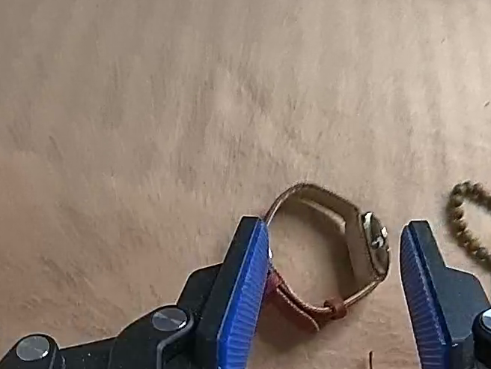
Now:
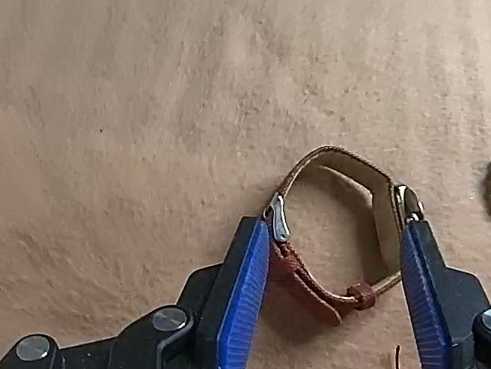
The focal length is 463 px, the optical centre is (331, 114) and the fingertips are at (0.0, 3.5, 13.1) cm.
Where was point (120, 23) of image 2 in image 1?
[125, 80]
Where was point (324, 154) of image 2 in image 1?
[301, 190]
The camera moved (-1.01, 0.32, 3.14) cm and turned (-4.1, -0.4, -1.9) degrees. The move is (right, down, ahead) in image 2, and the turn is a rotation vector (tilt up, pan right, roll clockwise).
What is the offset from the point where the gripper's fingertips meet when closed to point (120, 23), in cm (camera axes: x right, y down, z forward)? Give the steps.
Same point in image 1: (125, 80)
Lens distortion: too large to triangulate
Estimated depth ≈ 17.5 cm
Right of the camera ≈ -8.7 cm
Down from the camera ≈ -3.8 cm
Offset = (right, down, depth) − fingertips = (-8.7, -3.8, 17.5) − (0.0, 3.5, 13.1) = (-8.7, -7.3, 4.4) cm
Would the fingertips close on that exact spot? no
